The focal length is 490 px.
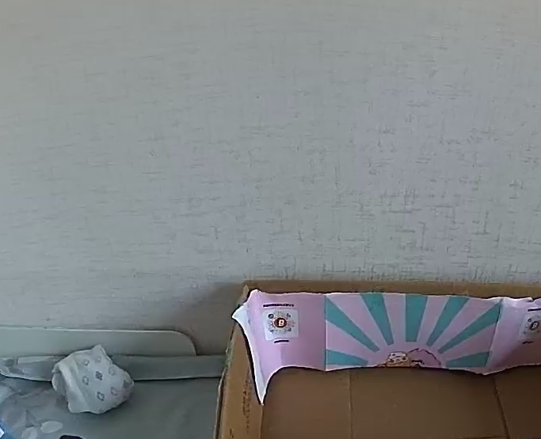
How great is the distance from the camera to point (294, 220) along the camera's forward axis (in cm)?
34.7

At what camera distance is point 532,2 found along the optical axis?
0.25 m

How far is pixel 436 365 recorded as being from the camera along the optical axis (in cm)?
38.0

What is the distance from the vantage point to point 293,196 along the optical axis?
338 millimetres

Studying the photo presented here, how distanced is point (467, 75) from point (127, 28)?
8.42 inches

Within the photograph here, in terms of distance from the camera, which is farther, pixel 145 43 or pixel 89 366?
pixel 89 366

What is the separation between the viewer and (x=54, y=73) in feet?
0.98

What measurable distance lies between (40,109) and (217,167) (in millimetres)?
136

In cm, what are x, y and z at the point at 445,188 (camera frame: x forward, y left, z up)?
(32.4, -12.2, 2.4)

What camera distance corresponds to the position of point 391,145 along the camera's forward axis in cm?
31.1

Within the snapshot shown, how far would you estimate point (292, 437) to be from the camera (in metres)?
0.34

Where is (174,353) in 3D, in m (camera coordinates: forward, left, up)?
(0.415, 0.087, -0.118)

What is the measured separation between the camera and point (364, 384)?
0.38m

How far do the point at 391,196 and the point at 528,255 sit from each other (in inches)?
5.04

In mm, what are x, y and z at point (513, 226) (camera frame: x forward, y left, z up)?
(333, -182, 0)

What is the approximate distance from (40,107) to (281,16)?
176mm

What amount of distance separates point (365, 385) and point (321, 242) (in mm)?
129

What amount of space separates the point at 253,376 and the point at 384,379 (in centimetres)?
11.8

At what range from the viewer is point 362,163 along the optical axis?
320mm

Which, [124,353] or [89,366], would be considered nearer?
[89,366]

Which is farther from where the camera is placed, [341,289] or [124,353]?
[124,353]

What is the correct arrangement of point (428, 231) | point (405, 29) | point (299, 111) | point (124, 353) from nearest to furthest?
point (405, 29) → point (299, 111) → point (428, 231) → point (124, 353)

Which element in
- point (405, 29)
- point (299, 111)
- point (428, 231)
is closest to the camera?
point (405, 29)
